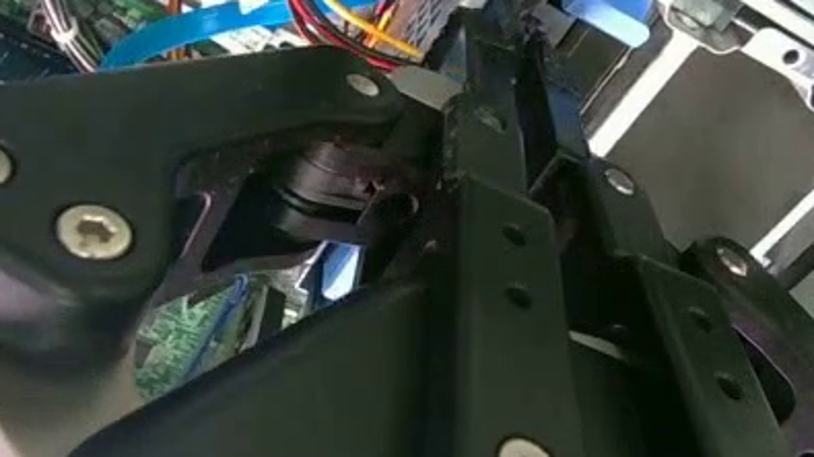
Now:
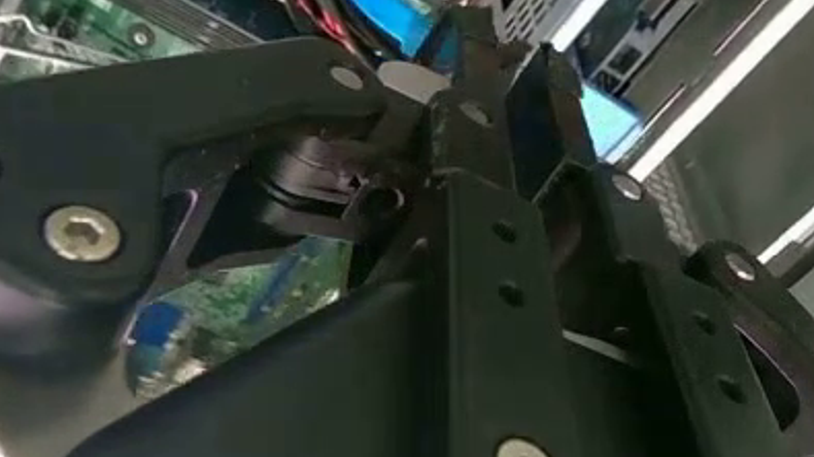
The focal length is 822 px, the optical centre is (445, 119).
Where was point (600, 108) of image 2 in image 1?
hidden
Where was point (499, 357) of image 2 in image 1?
on the gripper
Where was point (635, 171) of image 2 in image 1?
hidden
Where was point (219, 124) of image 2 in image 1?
on the gripper
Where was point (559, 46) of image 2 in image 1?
hidden
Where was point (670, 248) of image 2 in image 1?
on the gripper
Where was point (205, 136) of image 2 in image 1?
on the gripper
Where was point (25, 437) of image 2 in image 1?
on the gripper
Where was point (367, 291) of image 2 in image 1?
on the gripper
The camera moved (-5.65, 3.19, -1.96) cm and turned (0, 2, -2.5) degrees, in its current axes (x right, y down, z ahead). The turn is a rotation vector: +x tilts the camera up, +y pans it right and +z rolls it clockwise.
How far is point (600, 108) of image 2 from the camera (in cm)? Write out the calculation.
Match in image 1: hidden, so can't triangulate
Depth ≈ 20.6 cm
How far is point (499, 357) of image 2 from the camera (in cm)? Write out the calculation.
Match in image 1: it moves with the camera, so can't triangulate
Depth ≈ 7.2 cm
